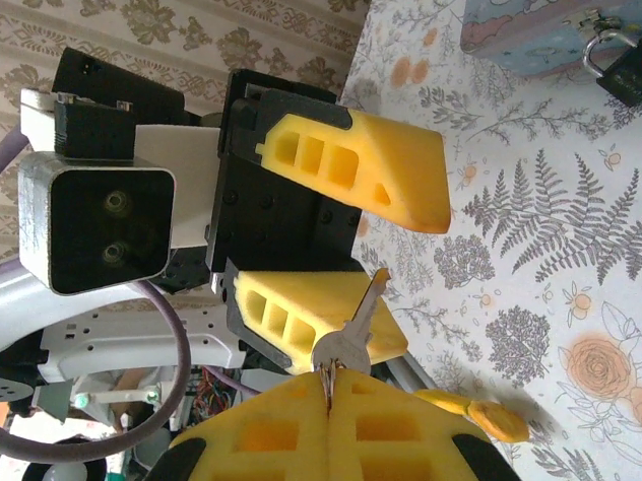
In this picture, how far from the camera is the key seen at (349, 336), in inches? 4.3 in
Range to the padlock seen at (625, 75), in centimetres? 24.4 cm
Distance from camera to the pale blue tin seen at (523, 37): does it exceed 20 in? No
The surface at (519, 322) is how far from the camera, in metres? 0.313 m
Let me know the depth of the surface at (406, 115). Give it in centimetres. 47.8 cm
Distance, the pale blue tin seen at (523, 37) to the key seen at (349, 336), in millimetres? 261 mm
